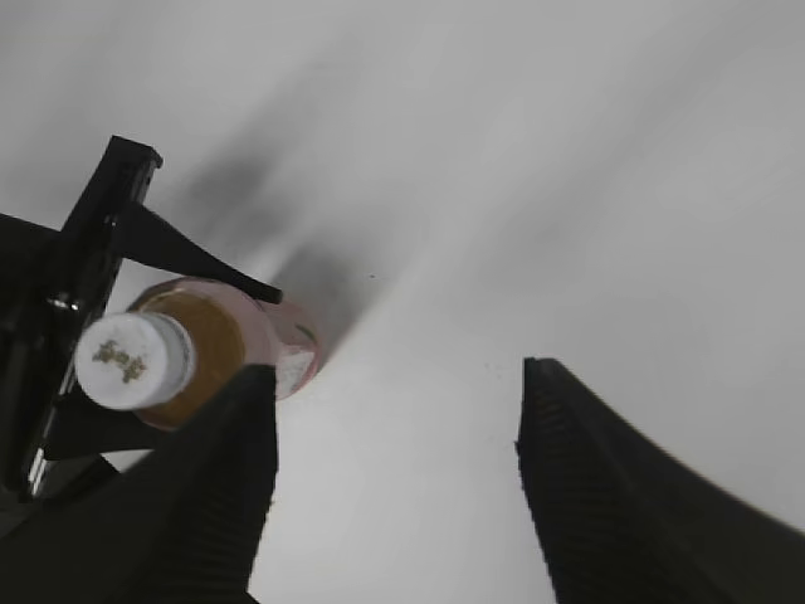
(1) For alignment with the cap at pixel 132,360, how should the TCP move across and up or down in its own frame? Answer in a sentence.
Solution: It's 77 millimetres to the left and 24 millimetres down.
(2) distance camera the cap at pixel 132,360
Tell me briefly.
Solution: Depth: 182 millimetres.
